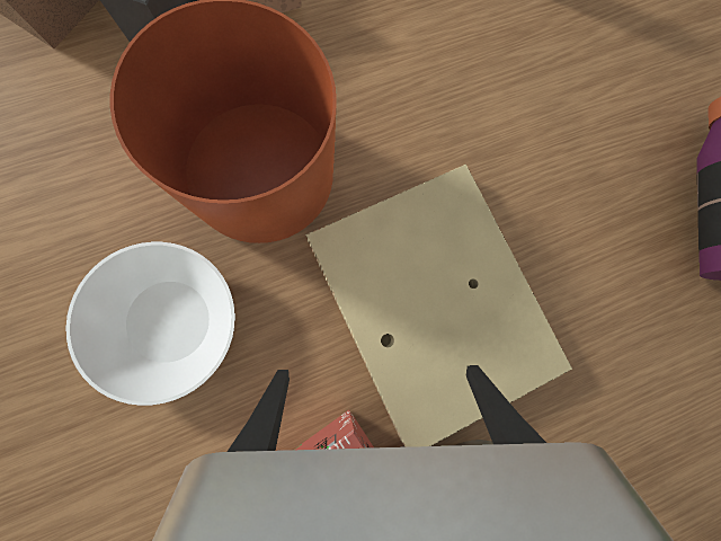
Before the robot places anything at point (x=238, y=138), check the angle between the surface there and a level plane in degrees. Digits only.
0
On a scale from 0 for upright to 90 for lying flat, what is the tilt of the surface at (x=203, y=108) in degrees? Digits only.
1
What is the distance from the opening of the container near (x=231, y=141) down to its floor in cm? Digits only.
7.5
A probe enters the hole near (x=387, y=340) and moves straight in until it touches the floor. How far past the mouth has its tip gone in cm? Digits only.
1.2
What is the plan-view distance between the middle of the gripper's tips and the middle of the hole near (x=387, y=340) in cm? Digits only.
1.6
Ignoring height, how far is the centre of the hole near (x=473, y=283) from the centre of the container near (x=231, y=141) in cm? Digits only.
14.2
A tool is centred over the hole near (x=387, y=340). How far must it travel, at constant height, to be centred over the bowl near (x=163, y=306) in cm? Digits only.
12.2
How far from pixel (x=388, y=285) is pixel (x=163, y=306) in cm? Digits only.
12.6
